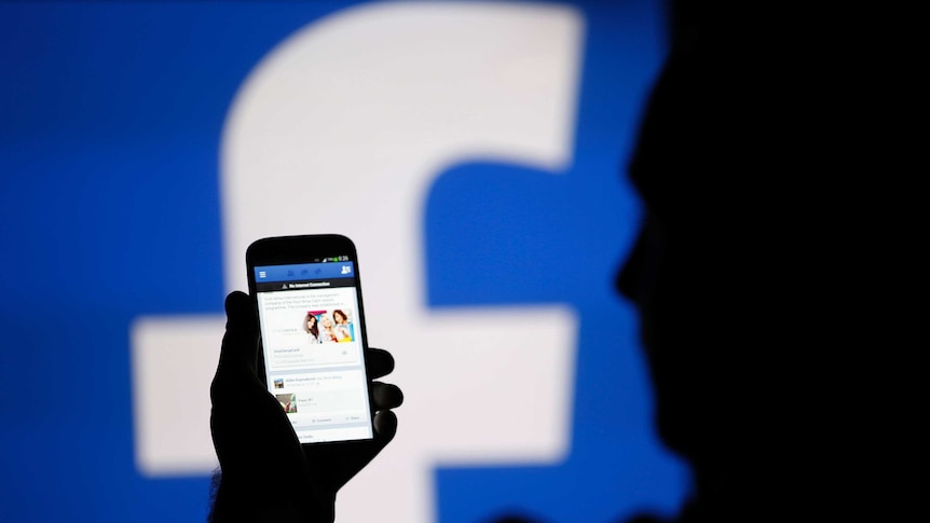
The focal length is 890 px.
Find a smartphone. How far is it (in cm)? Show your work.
Pixel: (313, 333)
Endpoints: (291, 236), (334, 441)
Apparent span = sqrt((334 - 291)^2 + (441 - 236)^2) = 209 px
True span ≈ 12.9 cm
Distance from the camera = focal length * true span / apparent span = 890 * 12.9 / 209 = 54.9 cm
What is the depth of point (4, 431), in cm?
69.7
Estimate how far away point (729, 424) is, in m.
0.281
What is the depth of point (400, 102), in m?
0.665
